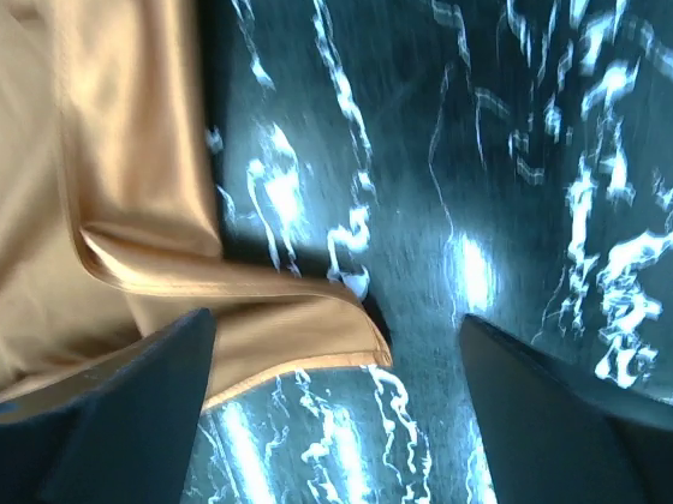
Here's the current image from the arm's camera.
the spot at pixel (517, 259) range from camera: 23.3 cm
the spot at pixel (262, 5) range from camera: 21.5 cm
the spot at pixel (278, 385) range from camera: 30.0 cm
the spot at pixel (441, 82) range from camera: 21.0 cm
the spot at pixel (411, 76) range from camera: 21.3 cm
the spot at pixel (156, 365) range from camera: 10.4 cm
